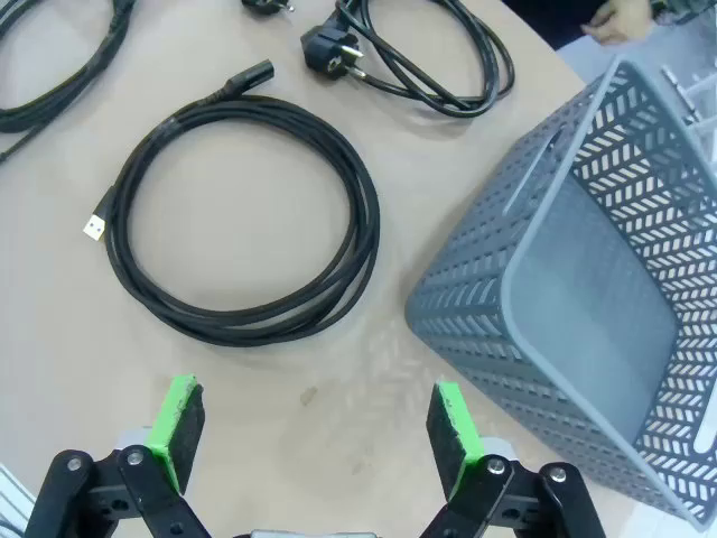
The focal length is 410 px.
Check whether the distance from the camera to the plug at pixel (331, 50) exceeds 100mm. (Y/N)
Y
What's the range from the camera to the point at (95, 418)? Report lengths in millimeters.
206
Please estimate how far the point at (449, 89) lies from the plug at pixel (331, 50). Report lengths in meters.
0.110
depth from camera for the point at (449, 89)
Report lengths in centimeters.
30.1
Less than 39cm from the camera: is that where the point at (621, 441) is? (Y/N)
Y
